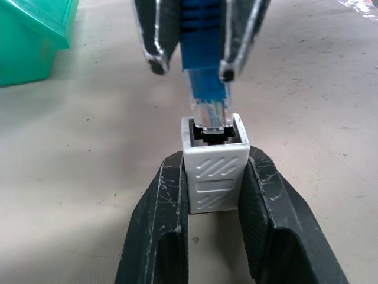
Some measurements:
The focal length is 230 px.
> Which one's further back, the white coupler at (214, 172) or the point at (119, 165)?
the point at (119, 165)
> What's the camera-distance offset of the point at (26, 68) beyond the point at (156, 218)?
8.8 cm
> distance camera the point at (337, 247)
7.9 cm
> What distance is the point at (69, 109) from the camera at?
13.6 cm
